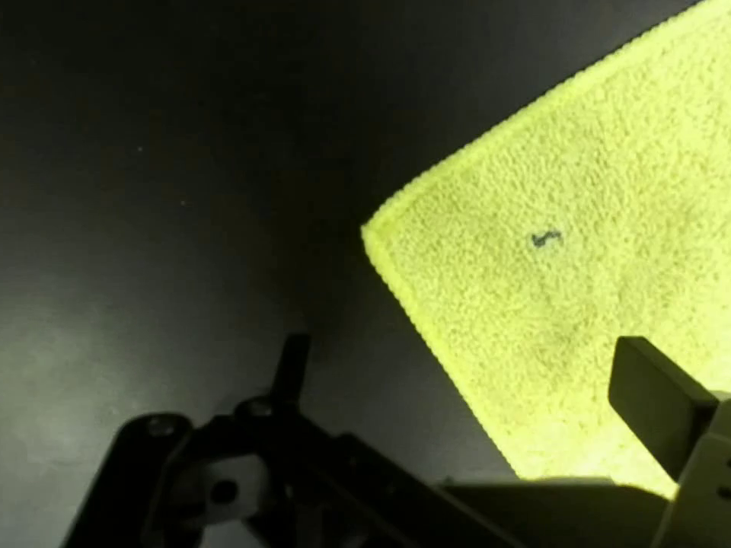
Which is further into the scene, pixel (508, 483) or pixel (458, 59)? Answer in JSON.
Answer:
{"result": "pixel (458, 59)"}
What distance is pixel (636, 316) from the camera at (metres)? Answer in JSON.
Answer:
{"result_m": 0.182}
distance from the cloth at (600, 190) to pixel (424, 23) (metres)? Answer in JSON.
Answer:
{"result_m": 0.072}
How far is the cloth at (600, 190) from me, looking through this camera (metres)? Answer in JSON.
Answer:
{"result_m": 0.170}
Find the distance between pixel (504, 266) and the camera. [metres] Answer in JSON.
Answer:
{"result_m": 0.172}
